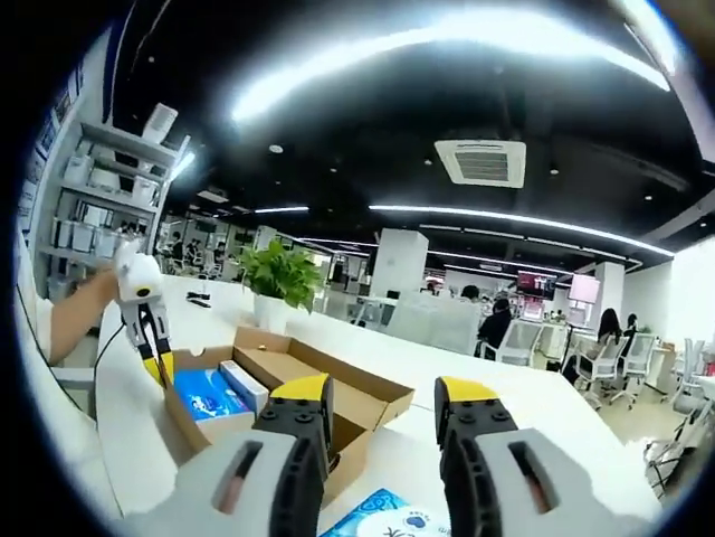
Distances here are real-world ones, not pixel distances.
What's the length of the vector from the spot at x=425, y=150 to the spot at x=381, y=128? roughly 59 cm
Tell me which of the spot at x=340, y=393 and the spot at x=449, y=96 is more distant from the lens. the spot at x=449, y=96
Depth check: is the spot at x=222, y=119 in front of the spot at x=396, y=276 from the camera's point of view? Yes or no? yes
What's nearer the camera in this picture, the spot at x=501, y=384 or the spot at x=425, y=150? the spot at x=501, y=384
